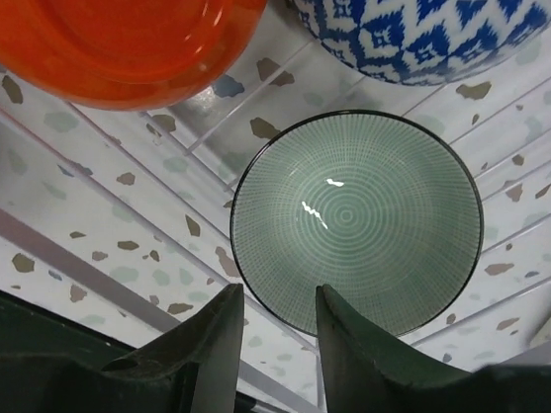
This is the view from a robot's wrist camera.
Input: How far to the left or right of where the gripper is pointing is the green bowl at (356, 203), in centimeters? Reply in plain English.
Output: Measured sideways from the fingers, the position of the green bowl at (356, 203) is 4.1 cm right.
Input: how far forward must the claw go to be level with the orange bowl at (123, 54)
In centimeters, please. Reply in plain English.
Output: In the gripper's forward direction, the gap from the tips to the orange bowl at (123, 54) measures 2.5 cm.
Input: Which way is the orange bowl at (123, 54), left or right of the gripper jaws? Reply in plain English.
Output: Horizontally, the orange bowl at (123, 54) is offset from the gripper to the left.
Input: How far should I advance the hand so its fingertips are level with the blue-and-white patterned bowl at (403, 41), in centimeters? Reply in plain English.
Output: The blue-and-white patterned bowl at (403, 41) lies ahead of the gripper tips, along the gripper axis, by 4.3 cm.
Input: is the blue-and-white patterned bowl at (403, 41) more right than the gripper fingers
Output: Yes.
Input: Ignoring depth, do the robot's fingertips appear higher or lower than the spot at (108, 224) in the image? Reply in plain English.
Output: The robot's fingertips are lower in the image.
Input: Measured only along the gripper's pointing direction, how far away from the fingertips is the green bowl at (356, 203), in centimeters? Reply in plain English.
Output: The forward distance from the fingertips along the tool axis to the green bowl at (356, 203) is 6.8 cm.
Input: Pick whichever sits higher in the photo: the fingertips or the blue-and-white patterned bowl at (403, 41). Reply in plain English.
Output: The blue-and-white patterned bowl at (403, 41) is higher in the photo.
